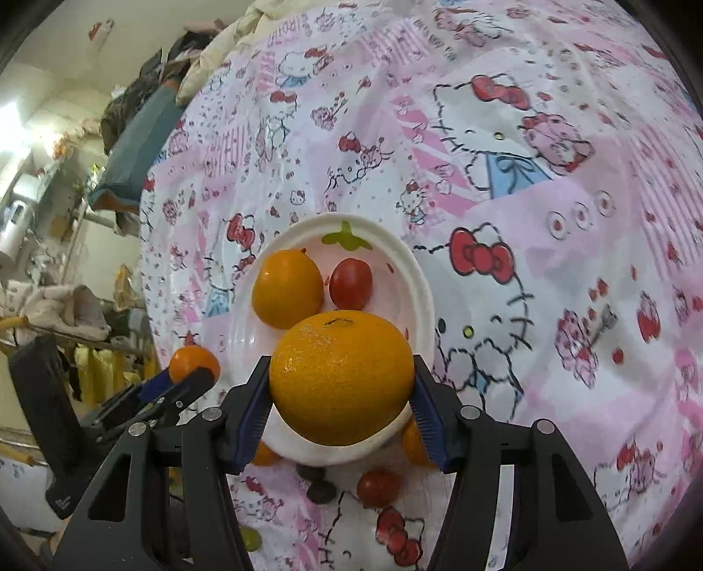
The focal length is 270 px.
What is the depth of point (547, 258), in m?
0.129
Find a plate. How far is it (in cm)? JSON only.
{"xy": [401, 296], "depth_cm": 18.3}
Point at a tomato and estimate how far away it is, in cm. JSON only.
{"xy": [352, 280], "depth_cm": 19.2}
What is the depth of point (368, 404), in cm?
8.8
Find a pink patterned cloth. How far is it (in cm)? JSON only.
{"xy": [528, 143], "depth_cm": 14.1}
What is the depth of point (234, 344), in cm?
25.0
